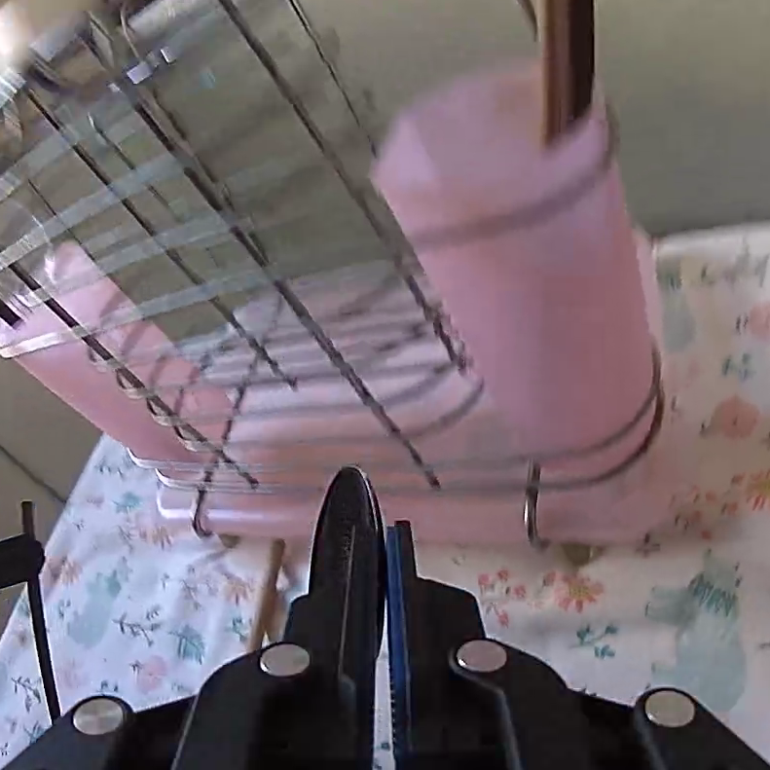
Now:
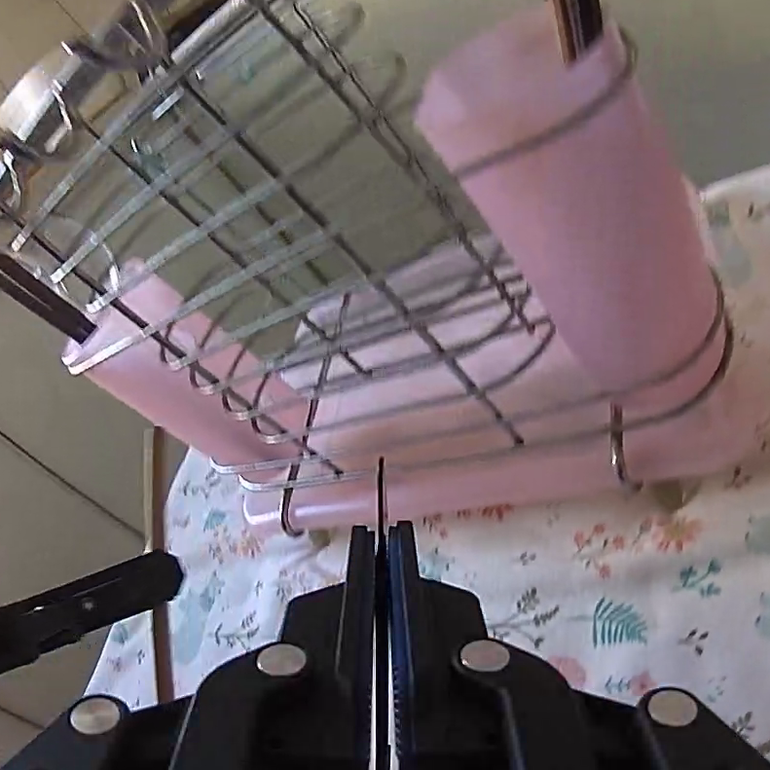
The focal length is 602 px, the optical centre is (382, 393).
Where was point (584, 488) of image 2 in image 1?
[493, 536]
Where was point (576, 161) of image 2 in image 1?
[534, 247]
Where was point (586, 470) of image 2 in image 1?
[498, 520]
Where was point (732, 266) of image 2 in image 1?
[674, 329]
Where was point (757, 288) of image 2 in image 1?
[696, 354]
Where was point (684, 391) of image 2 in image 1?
[606, 463]
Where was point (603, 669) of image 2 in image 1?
hidden
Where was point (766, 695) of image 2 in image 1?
hidden
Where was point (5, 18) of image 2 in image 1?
out of view
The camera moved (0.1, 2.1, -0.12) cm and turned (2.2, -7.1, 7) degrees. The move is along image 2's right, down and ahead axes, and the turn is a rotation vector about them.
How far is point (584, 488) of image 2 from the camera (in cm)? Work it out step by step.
Match in image 1: (493, 536)
Lens distortion: too large to triangulate
Estimated depth ≈ 21.6 cm
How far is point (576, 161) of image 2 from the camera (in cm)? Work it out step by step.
Match in image 1: (534, 247)
Lens distortion: too large to triangulate
Estimated depth ≈ 12.7 cm
